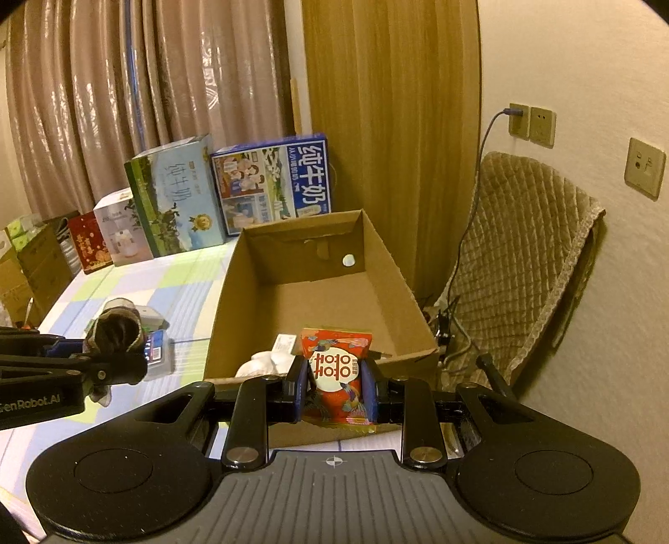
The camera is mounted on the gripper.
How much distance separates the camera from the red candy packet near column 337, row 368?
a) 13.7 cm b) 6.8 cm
a) 13.7 cm
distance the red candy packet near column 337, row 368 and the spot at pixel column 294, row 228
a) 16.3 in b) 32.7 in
a) 16.3 in
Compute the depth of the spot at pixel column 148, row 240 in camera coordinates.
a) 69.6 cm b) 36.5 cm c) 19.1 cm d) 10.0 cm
a) 69.6 cm
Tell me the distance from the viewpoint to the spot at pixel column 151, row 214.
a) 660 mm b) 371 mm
a) 660 mm
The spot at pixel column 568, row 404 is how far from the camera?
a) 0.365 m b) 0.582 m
b) 0.582 m
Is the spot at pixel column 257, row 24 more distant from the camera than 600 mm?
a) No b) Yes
b) Yes
